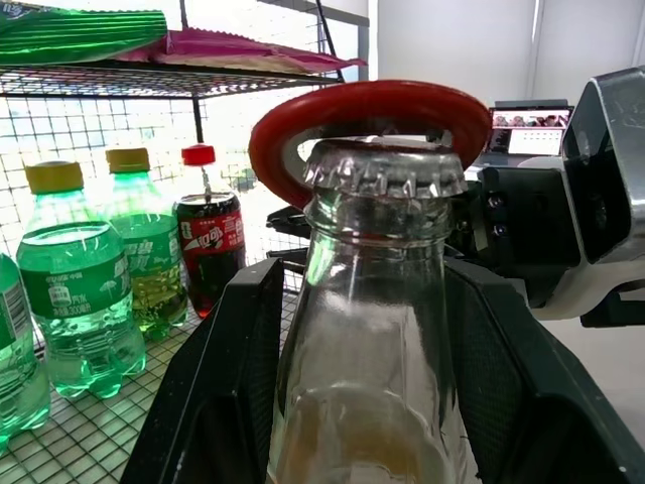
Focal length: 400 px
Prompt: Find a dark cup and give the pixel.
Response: I can't spot any dark cup.

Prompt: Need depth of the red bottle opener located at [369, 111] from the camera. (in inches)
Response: The camera sees the red bottle opener located at [369, 111] at a depth of 2.7 inches.

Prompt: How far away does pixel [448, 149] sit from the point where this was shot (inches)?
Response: By my estimate, pixel [448, 149] is 3.0 inches from the camera.

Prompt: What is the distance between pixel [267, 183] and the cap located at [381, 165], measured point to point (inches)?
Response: The real-world distance between pixel [267, 183] and the cap located at [381, 165] is approximately 1.1 inches.

